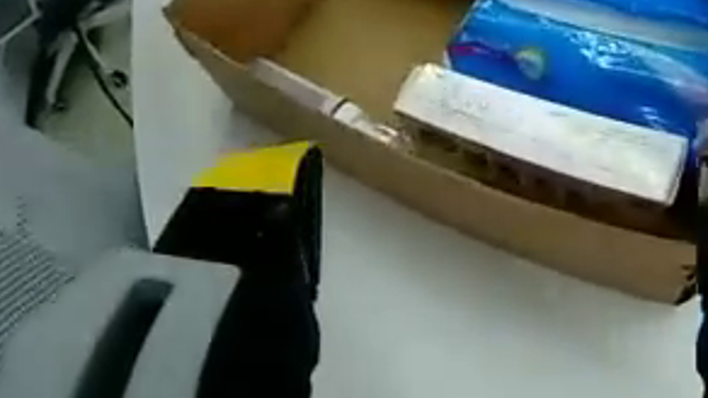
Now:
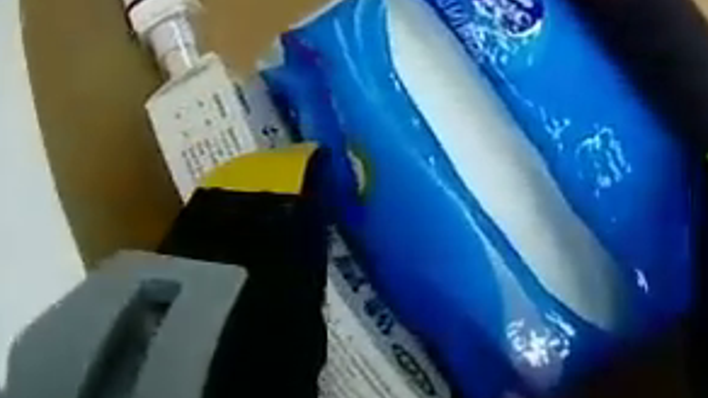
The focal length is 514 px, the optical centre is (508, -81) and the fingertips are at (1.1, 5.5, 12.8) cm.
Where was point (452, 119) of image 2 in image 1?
[559, 11]
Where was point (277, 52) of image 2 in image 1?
[444, 60]
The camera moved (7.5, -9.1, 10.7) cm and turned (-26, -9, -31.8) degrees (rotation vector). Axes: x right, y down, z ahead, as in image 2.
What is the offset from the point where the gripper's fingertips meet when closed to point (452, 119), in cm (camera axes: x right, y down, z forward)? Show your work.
Match in image 1: (559, 11)
Lens distortion: small
With the camera's turn undone = (559, 11) rotated by (26, 9, 31.8) degrees = (647, -178)
Parallax in y = -178 - 119 = -297 px
Pixels from centre = -178 - (-81) = -97 px
Depth = (focal length * move down - pixels from centre * move ahead) / parallax = (514 * (-9.1) - (-97) * 10.7) / (-297) = (-4677.4 - (-1037.9)) / (-297) = -3639.5 / (-297) = 12.3 cm
Right of the camera: about -1.4 cm
Down from the camera: about 5.0 cm
Offset = (right, down, depth) - fingertips = (-1.4, 5.0, 12.3) - (1.1, 5.5, 12.8) = (-2.5, -0.5, -0.5) cm
Between the fingers? maybe
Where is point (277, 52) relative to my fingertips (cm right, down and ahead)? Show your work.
Match in image 1: (444, 60)
Lens distortion: large, but it has little effect on this depth
With the camera's turn undone = (444, 60) rotated by (26, 9, 31.8) degrees = (523, -199)
Parallax in y = -199 - 52 = -251 px
Pixels from centre = -199 - (-81) = -118 px
Depth = (focal length * move down - pixels from centre * move ahead) / parallax = (514 * (-9.1) - (-118) * 10.7) / (-251) = (-4677.4 - (-1262.6)) / (-251) = -3414.8 / (-251) = 13.6 cm
Right of the camera: about -6.8 cm
Down from the camera: about 3.9 cm
Offset = (right, down, depth) - fingertips = (-6.8, 3.9, 13.6) - (1.1, 5.5, 12.8) = (-7.9, -1.6, 0.8) cm
Between the fingers? no
